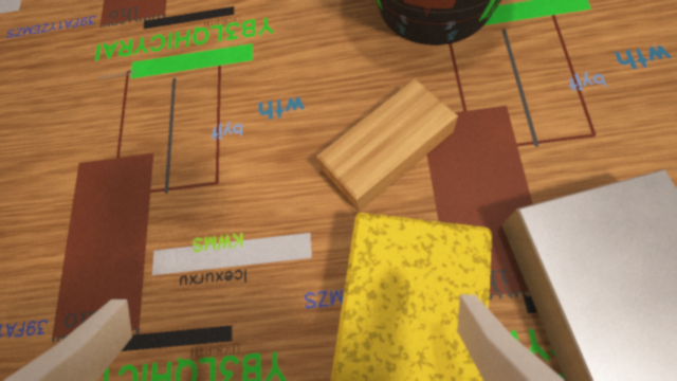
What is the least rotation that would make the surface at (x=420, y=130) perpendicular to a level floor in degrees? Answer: approximately 90 deg
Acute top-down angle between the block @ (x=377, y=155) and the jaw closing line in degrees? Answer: approximately 39 deg
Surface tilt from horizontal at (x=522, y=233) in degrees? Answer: approximately 89 deg
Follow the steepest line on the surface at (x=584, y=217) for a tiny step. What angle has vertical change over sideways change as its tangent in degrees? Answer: approximately 0 deg
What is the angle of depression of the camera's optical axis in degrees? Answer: approximately 69 deg
